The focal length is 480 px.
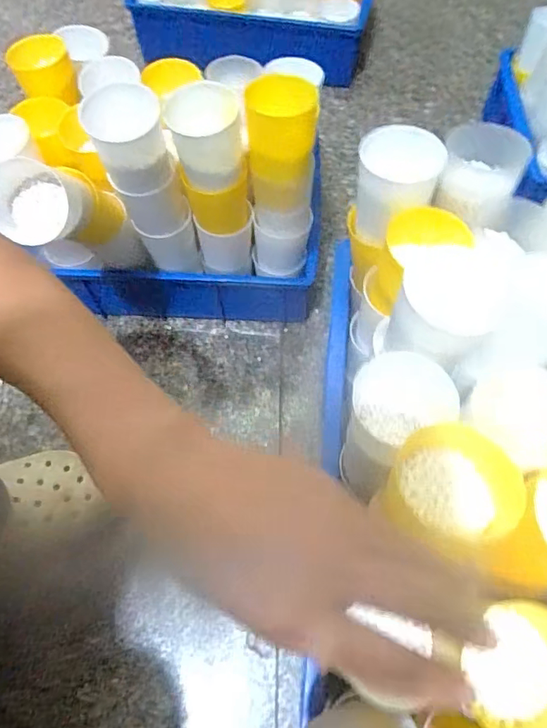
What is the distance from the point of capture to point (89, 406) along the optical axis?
214 millimetres

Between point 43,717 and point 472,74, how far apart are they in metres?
1.111

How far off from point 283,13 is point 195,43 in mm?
154

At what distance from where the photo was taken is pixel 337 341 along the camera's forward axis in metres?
0.470

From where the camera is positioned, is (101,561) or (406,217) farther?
(101,561)

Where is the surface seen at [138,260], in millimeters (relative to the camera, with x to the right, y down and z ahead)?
(-158, -121, 560)

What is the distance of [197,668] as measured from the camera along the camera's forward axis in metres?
0.486

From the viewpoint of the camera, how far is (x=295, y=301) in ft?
2.016

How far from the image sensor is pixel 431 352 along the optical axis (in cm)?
30.2

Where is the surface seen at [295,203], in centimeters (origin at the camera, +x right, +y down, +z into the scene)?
(2.2, -15.6, 46.5)

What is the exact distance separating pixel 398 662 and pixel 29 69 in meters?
0.591

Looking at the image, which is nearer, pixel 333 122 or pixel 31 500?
pixel 31 500

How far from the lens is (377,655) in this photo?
0.167 m

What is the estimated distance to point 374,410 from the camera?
0.335 m

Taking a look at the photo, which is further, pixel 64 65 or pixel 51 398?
pixel 64 65

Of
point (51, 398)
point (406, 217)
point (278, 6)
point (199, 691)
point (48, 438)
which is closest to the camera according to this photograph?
point (51, 398)

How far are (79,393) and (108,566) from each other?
366 millimetres

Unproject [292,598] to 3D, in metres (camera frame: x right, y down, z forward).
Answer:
(0.007, 0.084, 0.171)

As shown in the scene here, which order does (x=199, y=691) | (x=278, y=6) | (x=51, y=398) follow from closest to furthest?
(x=51, y=398)
(x=199, y=691)
(x=278, y=6)

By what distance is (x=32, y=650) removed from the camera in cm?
48.1

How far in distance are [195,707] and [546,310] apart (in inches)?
18.95

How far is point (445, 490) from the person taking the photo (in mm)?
263

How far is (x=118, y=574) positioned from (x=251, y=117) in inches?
18.42
